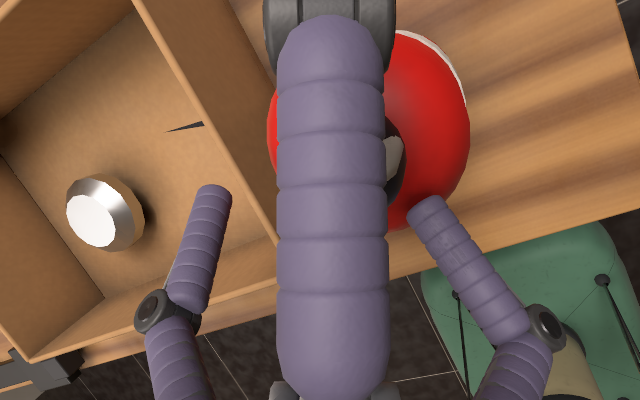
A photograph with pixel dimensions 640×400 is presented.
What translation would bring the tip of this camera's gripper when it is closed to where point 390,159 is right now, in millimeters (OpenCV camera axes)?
(12, 9, -35)

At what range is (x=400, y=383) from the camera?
1.356 m

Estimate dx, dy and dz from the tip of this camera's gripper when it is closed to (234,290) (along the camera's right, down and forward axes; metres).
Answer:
(-0.058, 0.076, 0.115)

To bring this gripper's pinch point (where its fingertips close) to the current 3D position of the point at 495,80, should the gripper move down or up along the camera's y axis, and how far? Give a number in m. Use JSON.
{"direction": "up", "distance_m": 0.058}

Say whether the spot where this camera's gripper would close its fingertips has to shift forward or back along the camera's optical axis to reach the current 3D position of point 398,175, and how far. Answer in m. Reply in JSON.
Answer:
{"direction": "back", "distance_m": 0.018}

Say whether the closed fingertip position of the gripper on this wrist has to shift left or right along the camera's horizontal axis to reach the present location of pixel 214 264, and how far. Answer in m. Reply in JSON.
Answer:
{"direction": "left", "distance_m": 0.040}

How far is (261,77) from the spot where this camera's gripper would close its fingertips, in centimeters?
16.6

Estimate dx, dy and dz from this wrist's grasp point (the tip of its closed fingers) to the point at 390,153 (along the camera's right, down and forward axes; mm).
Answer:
(13, 8, -33)

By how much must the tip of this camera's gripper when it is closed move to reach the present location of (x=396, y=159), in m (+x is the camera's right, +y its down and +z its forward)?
(0.014, 0.009, -0.033)

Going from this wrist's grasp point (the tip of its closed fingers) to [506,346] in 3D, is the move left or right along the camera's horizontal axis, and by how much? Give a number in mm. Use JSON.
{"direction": "right", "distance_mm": 47}

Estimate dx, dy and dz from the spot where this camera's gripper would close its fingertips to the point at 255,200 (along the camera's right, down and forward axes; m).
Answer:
(-0.040, 0.019, 0.085)

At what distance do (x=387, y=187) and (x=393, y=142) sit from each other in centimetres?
1.3

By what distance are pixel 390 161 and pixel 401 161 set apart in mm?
19

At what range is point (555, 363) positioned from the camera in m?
0.790

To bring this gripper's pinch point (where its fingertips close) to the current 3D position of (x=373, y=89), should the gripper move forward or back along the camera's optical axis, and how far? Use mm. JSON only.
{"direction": "back", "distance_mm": 85}

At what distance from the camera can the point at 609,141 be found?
252 millimetres

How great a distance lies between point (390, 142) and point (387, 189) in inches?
0.53

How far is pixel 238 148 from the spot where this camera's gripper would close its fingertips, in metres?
0.101

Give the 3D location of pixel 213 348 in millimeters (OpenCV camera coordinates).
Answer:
(-415, 579, 1544)

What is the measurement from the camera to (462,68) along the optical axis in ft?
0.848
